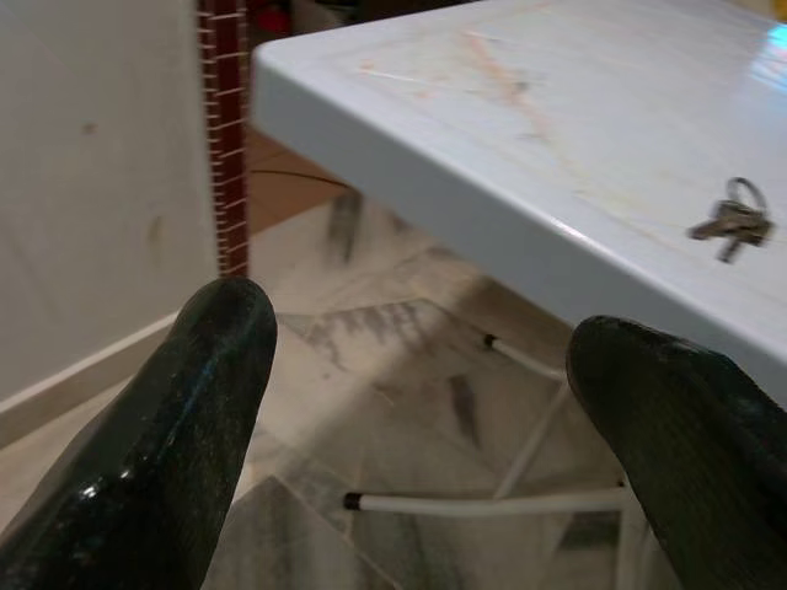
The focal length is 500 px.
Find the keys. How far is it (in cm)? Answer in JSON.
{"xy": [732, 221], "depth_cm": 24.0}
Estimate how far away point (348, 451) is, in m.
0.866
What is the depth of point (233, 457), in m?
0.078
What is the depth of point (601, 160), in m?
0.266
